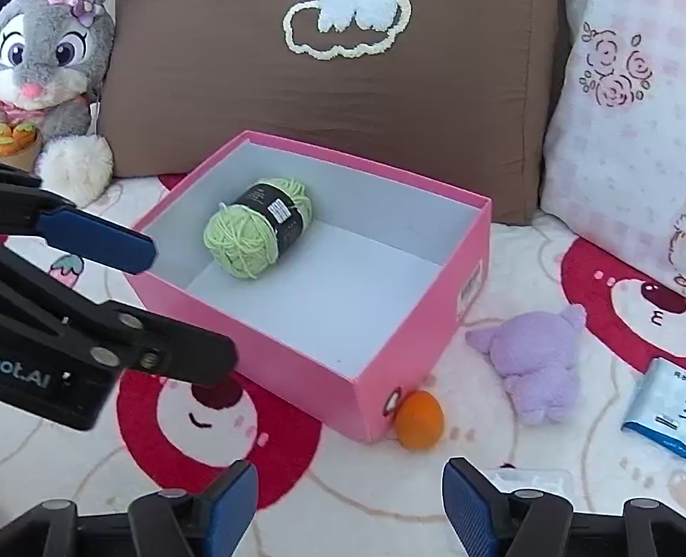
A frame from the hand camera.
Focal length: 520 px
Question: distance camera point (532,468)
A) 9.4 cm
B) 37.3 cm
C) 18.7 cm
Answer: B

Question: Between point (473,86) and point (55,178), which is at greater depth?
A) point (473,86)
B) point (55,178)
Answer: B

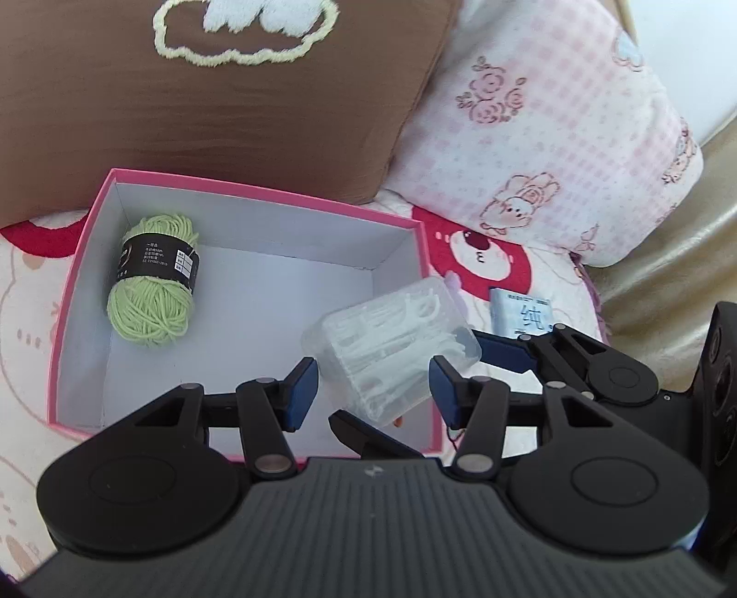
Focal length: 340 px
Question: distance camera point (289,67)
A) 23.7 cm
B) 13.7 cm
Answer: A

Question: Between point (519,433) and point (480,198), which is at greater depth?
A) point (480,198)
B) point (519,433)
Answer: A

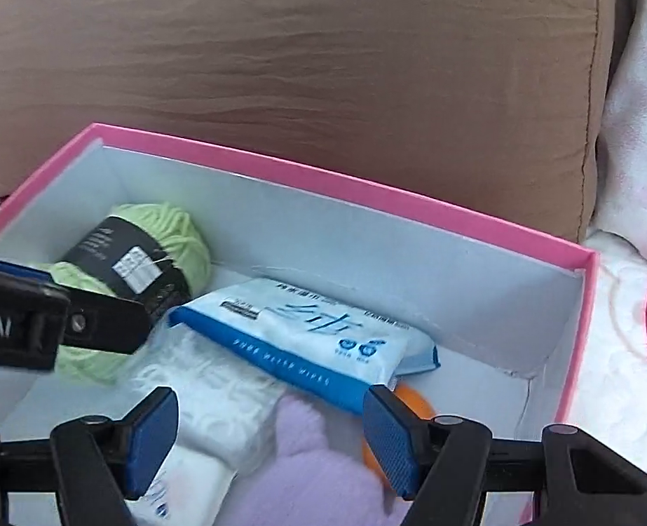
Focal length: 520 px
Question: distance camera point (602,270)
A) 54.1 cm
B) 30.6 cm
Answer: B

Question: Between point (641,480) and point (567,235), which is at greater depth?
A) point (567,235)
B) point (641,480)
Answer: A

